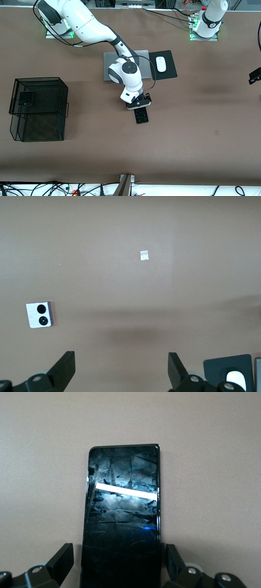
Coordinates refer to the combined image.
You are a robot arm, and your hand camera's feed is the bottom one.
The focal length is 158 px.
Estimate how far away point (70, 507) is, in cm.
16.6
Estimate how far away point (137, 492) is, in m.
0.149
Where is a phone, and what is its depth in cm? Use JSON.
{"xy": [122, 506], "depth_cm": 14.9}
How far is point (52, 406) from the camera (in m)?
0.189
